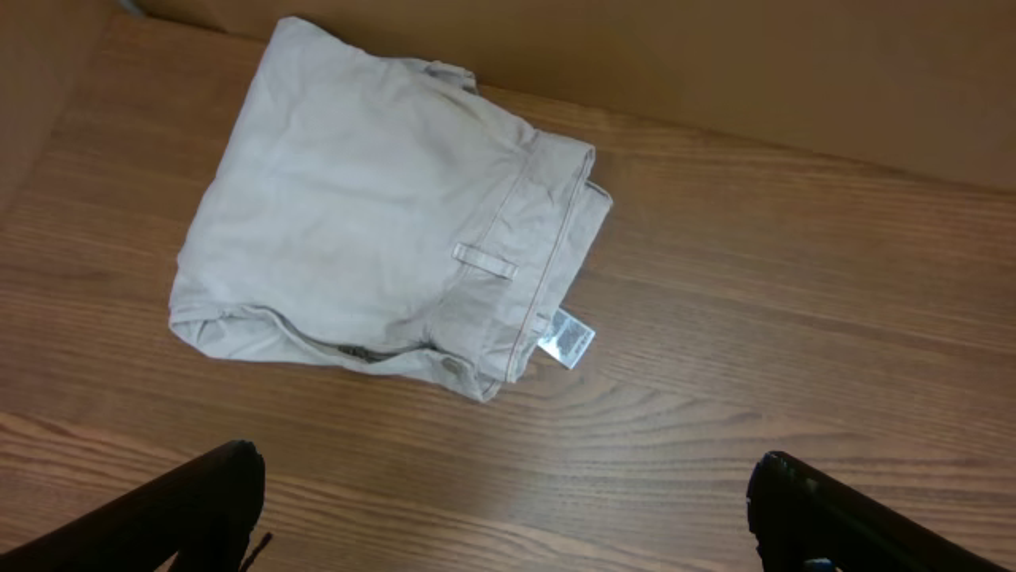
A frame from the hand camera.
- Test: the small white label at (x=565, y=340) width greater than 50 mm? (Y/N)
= N
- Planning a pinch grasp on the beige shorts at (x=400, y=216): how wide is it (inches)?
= 11.1
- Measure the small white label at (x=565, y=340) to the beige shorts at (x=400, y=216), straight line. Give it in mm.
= 167
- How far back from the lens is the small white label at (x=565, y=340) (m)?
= 0.428
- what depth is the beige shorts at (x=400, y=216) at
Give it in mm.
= 404
